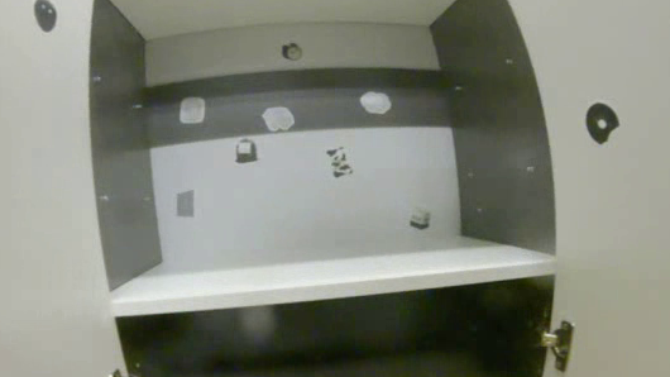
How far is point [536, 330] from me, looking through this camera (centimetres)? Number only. 37.8
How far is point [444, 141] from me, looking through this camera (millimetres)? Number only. 650
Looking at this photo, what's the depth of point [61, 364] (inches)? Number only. 7.7
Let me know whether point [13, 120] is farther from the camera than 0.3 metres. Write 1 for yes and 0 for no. 0
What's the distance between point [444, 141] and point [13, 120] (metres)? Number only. 0.590
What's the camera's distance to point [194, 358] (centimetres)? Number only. 51.0
